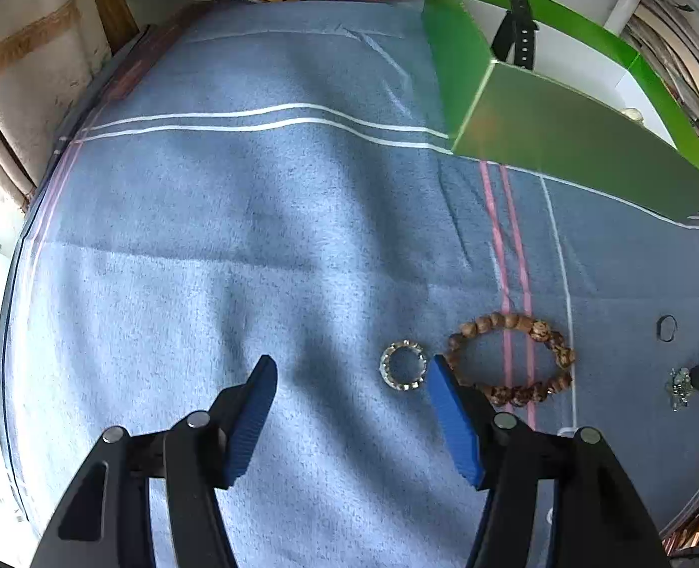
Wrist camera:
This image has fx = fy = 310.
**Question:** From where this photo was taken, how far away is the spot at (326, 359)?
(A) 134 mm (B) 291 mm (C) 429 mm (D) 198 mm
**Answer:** A

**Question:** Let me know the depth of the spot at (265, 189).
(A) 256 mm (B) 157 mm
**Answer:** B

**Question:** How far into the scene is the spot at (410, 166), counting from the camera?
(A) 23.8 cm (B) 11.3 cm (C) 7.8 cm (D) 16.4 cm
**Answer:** D

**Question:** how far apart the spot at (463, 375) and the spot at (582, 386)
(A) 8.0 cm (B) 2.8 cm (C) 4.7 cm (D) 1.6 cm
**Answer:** A

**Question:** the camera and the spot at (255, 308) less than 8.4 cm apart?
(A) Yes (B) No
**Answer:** B

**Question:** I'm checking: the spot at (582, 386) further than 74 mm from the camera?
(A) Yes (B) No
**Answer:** A

